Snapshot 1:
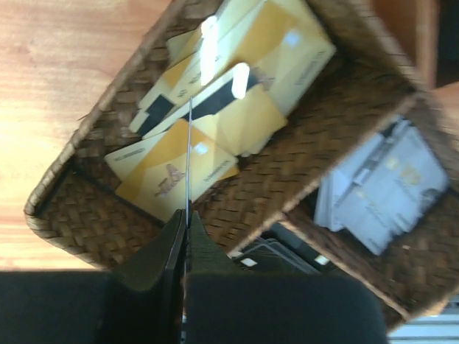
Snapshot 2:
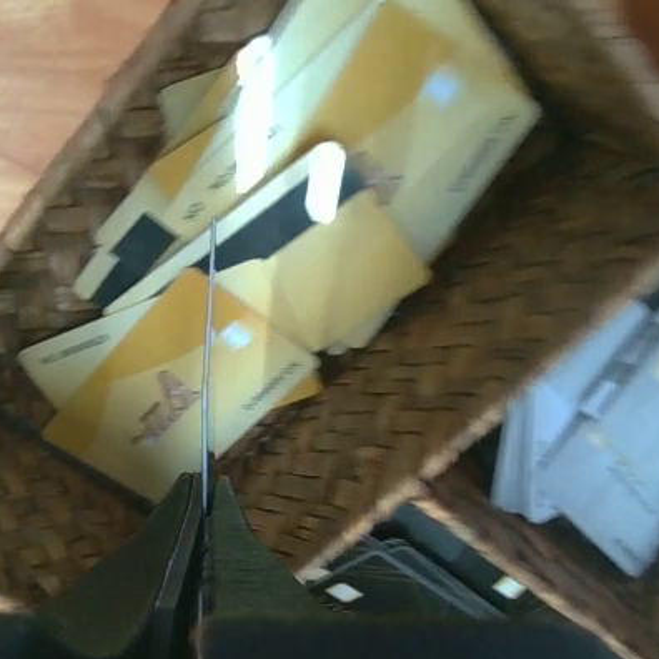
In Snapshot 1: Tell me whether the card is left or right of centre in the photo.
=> left
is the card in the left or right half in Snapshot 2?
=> left
